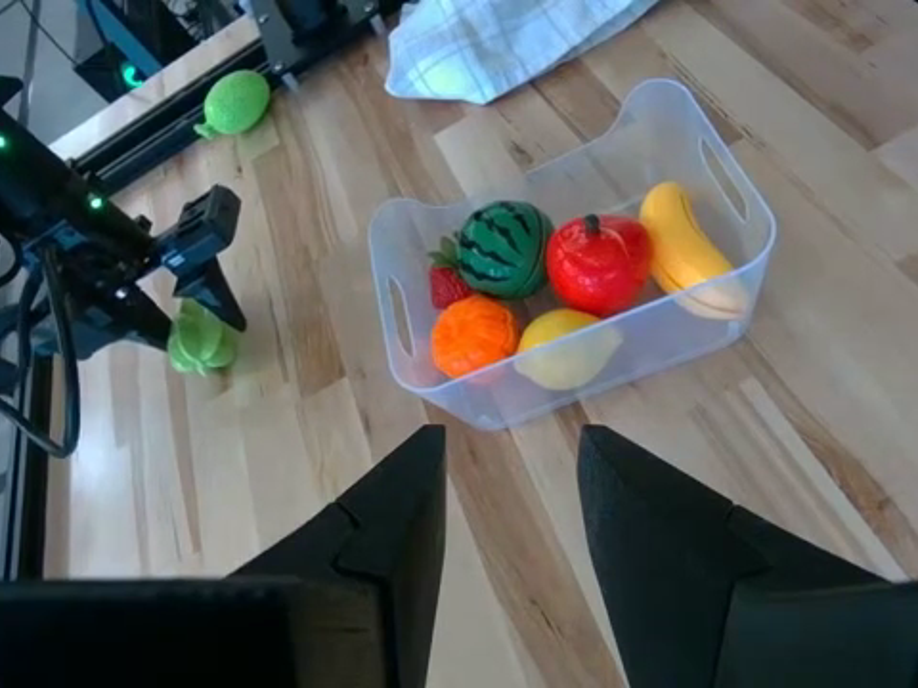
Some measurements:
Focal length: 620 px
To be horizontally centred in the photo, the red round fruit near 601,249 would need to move left.
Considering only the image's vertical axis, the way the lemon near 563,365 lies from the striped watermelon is down.
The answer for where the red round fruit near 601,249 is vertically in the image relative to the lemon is up.
